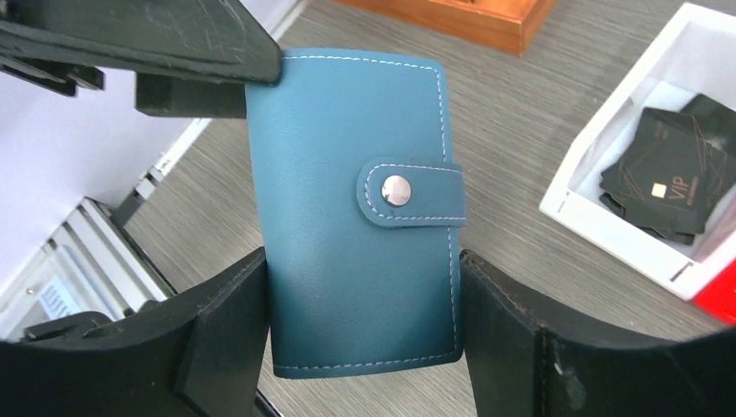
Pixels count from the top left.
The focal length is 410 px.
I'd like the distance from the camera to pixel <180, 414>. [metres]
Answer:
roughly 0.075 m
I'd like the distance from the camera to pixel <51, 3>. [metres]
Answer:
roughly 0.114 m
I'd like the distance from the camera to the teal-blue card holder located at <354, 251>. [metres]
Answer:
roughly 0.128 m
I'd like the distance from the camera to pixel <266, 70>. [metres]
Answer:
roughly 0.128 m
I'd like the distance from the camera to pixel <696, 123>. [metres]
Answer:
roughly 0.338 m
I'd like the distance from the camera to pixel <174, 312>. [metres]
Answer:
roughly 0.088 m
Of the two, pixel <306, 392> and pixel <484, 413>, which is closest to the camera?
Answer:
pixel <484, 413>
